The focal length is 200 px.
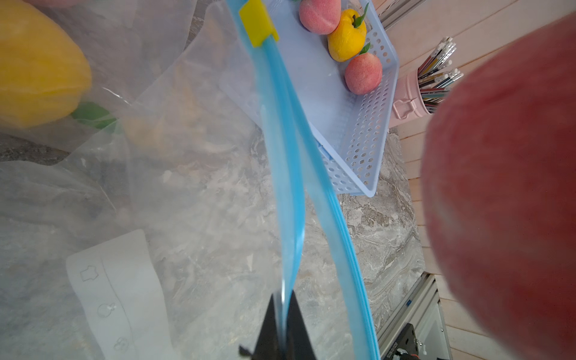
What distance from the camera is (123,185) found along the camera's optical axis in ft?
0.595

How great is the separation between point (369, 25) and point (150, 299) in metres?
0.522

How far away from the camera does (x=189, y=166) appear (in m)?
0.218

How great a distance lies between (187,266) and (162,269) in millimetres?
22

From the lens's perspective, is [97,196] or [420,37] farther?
[420,37]

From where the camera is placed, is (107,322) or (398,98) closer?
(107,322)

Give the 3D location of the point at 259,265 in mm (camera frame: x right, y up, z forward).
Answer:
(-29, -95, 252)

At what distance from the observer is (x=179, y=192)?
0.208 metres

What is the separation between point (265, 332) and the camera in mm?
69

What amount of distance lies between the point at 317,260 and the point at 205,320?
0.558 ft

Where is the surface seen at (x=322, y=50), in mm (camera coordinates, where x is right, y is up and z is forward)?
(75, 239, 388)

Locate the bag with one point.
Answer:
(289, 187)

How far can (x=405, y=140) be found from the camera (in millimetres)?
575

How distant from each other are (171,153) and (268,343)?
7.78 inches

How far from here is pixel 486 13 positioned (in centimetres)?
43.9

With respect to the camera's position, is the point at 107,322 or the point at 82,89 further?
the point at 107,322

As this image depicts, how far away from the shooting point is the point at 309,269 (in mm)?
297

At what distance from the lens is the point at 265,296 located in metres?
0.251
